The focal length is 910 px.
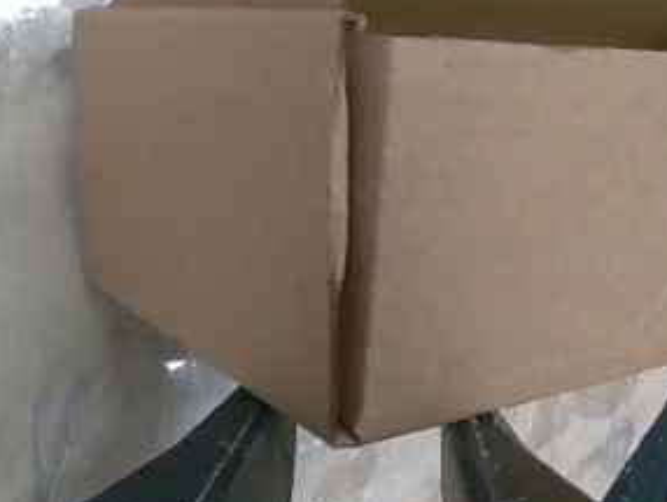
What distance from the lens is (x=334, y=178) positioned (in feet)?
0.336

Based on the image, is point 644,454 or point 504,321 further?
point 644,454

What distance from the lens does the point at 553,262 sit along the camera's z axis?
0.392ft

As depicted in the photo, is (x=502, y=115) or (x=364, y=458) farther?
(x=364, y=458)

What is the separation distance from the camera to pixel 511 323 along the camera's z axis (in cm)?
11.8

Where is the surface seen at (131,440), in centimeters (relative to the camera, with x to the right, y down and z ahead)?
(-4.0, 3.7, 18.5)

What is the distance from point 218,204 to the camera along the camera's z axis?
127mm

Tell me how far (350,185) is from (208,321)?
0.133 feet

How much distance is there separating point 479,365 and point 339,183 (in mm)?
32

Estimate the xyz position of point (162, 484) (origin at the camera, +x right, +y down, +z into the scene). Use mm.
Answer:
(-18, 25, 99)

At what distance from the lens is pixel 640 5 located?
21.7 centimetres

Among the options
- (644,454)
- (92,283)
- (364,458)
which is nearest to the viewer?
(92,283)

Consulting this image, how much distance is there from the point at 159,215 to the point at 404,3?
0.279ft

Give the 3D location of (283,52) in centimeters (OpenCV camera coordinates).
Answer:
(-0.6, -2.3, 10.9)

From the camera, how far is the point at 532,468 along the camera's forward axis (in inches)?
3.97

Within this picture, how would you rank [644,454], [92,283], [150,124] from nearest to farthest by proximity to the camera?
1. [150,124]
2. [92,283]
3. [644,454]

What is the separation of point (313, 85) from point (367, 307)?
26 millimetres

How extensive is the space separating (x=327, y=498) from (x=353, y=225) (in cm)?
11.8

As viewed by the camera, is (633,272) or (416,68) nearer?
(416,68)

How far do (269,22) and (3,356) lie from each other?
95 mm

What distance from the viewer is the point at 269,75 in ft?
0.366

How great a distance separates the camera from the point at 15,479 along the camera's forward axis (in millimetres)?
173

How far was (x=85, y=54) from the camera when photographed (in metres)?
0.164
